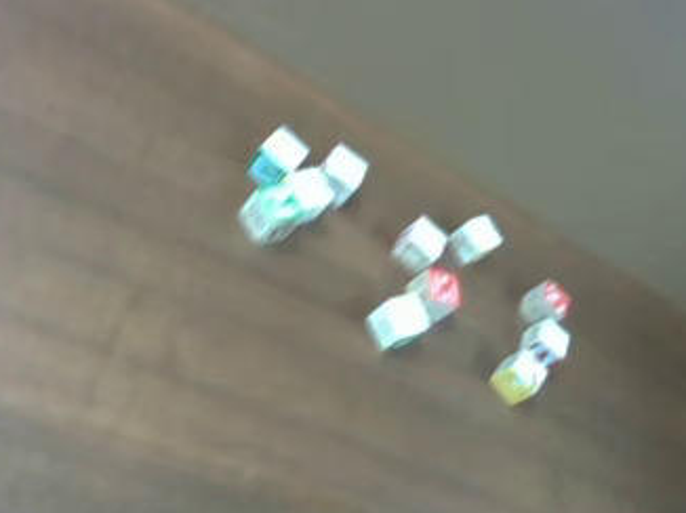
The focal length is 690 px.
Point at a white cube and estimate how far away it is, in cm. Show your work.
Position in the image: (421, 240)
Opposite edges: (401, 264), (438, 227)
Span in pixels = √((438 - 401)² + (264 - 227)²) = 52 px
True span ≈ 4.4 cm
Distance from the camera = focal length · true span / span in pixels = 690 · 4.4 / 52 = 58.4 cm
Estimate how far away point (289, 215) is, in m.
0.488
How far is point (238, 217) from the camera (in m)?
0.501
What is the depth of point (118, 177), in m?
0.457
